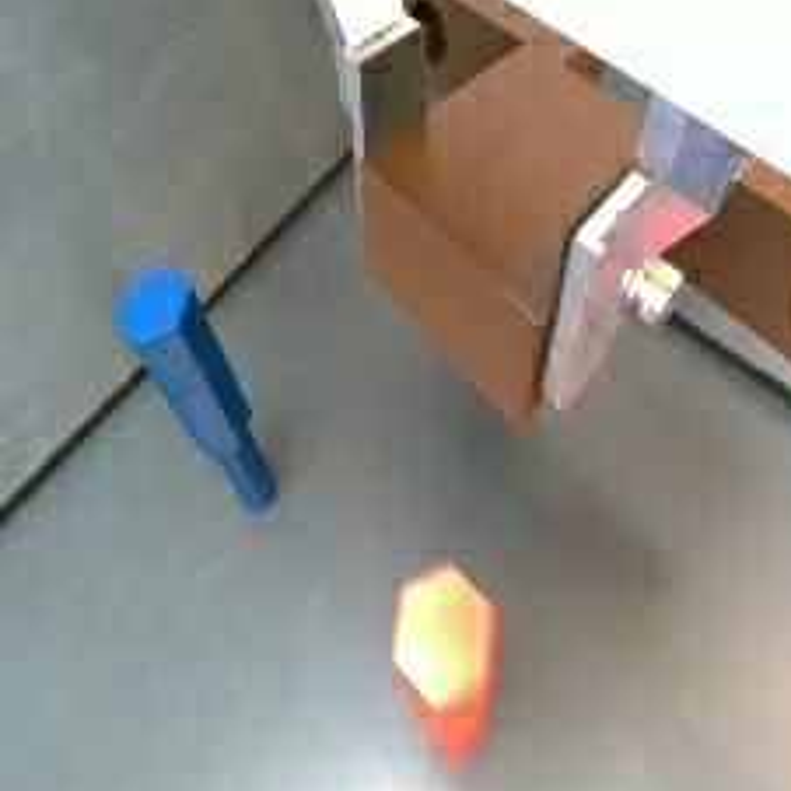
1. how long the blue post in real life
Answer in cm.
about 9.7 centimeters
